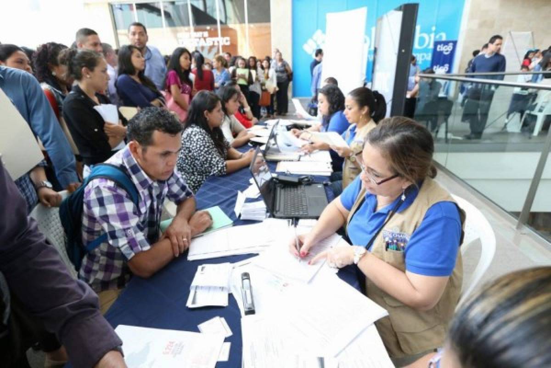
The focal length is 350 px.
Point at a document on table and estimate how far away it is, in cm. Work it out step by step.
Pixel: (238, 239)
Endpoints: (188, 252), (287, 227)
Apparent size = sqrt((287 - 188)^2 + (252 - 227)^2) = 102 px
Real size: about 32.6 cm
Depth = focal length * real size / apparent size = 350 * 32.6 / 102 = 111.9 cm
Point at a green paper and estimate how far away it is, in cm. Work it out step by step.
Pixel: (216, 221)
Endpoints: (160, 225), (230, 218)
Apparent size = sqrt((230 - 160)^2 + (225 - 218)^2) = 70 px
Real size: about 25.1 cm
Depth = focal length * real size / apparent size = 350 * 25.1 / 70 = 125.5 cm
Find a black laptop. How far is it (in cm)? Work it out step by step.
Pixel: (287, 193)
Endpoints: (249, 168), (320, 214)
Apparent size = sqrt((320 - 249)^2 + (214 - 168)^2) = 85 px
Real size: about 34.3 cm
Depth = focal length * real size / apparent size = 350 * 34.3 / 85 = 141.2 cm
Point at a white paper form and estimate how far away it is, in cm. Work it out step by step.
Pixel: (326, 314)
Endpoints: (275, 313), (385, 315)
Apparent size = sqrt((385 - 275)^2 + (315 - 313)^2) = 110 px
Real size: about 26.0 cm
Depth = focal length * real size / apparent size = 350 * 26.0 / 110 = 82.7 cm
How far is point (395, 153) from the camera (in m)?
0.953
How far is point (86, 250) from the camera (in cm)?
108.7
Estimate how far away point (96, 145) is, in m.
1.643
